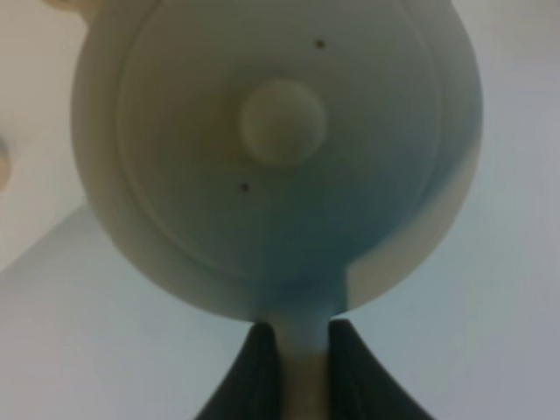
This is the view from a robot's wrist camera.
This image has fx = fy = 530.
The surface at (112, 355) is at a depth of 15.9 inches.
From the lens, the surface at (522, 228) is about 13.0 inches away.
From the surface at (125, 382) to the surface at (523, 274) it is 11.6 inches.
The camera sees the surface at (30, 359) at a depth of 16.0 inches.
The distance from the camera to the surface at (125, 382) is 16.0 inches.
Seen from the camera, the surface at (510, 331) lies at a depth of 13.4 inches.
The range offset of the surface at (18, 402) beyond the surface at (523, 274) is 2.8 inches.
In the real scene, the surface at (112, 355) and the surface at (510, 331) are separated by 11.2 inches, point to point.
